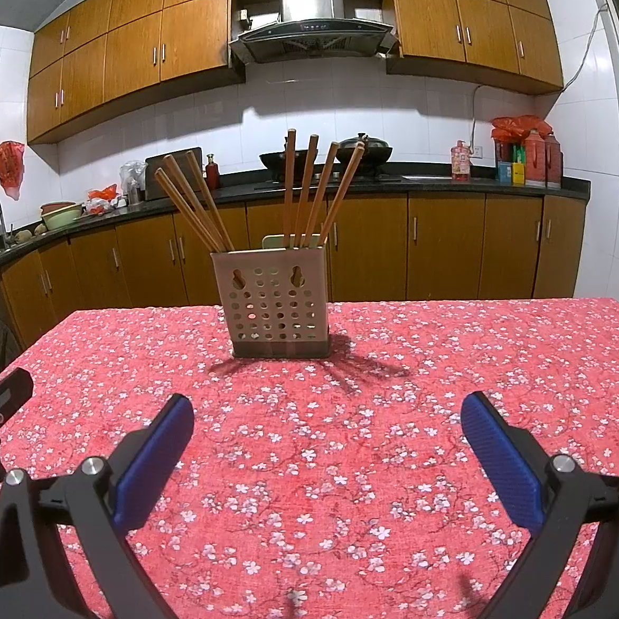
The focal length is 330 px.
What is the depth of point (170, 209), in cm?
140.5
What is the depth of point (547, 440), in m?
0.24
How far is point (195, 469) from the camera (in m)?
0.25
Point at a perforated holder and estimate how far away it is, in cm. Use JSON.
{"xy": [272, 292], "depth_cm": 37.2}
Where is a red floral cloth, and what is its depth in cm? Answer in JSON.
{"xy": [328, 493], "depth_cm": 22.6}
